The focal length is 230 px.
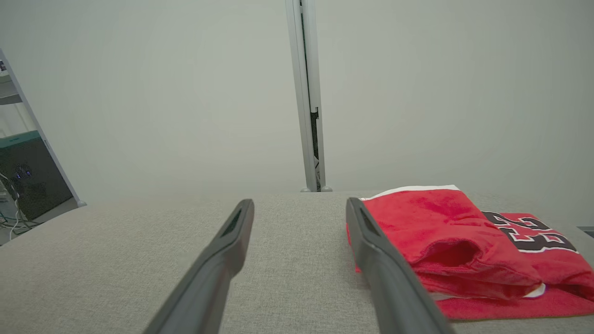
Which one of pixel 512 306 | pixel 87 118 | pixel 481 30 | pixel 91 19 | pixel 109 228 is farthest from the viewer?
pixel 87 118

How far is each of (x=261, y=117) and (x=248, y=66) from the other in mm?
143

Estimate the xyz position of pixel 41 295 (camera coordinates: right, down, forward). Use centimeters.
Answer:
(-32.8, 14.1, 27.6)

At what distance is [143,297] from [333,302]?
0.709ft

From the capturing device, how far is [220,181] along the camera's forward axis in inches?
31.97

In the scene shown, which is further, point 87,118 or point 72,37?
point 87,118

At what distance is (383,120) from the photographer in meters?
0.666

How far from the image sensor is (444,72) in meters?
0.589

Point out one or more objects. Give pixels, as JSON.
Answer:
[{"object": "garment", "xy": [431, 223]}]

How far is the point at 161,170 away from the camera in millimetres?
822

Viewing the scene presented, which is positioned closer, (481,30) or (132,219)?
(132,219)

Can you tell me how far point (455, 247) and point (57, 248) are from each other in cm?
58.0

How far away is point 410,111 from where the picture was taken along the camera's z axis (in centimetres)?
64.3

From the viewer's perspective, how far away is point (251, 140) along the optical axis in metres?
0.736

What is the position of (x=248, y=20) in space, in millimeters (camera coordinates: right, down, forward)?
(-127, -438, 594)

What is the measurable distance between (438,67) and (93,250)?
83.8 cm

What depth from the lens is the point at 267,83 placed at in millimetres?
657

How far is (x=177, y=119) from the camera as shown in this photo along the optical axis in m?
0.735
